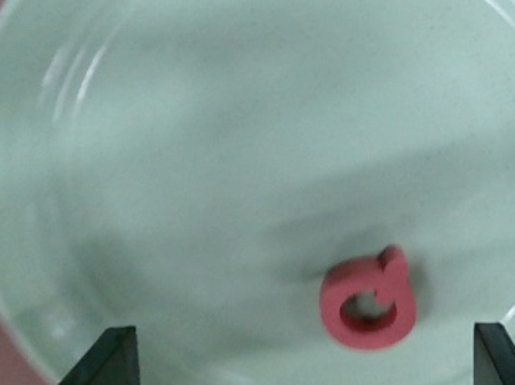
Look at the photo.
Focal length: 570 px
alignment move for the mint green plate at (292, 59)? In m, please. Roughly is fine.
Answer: left: 0.00m / up: 0.08m
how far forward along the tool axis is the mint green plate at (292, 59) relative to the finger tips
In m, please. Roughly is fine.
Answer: 0.01m
